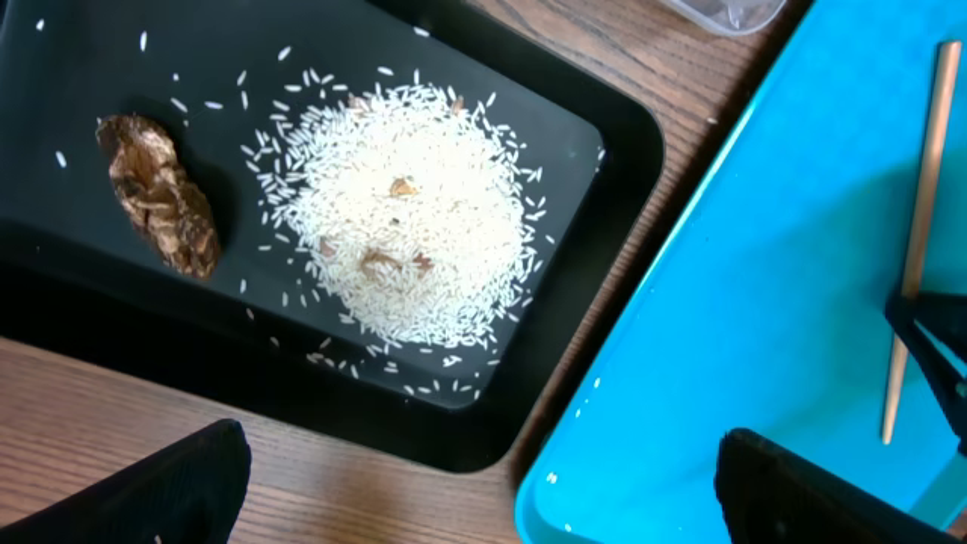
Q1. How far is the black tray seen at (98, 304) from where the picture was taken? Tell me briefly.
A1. I'd say 218 millimeters.

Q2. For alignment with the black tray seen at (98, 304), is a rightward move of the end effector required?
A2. nope

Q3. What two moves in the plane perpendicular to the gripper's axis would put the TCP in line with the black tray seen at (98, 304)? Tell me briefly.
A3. Move the gripper 173 millimeters left and 36 millimeters down.

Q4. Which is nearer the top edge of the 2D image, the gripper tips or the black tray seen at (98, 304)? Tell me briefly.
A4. The black tray seen at (98, 304) is nearer the top of the 2D image than the gripper tips.

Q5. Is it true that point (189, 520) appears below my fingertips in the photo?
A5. Yep.

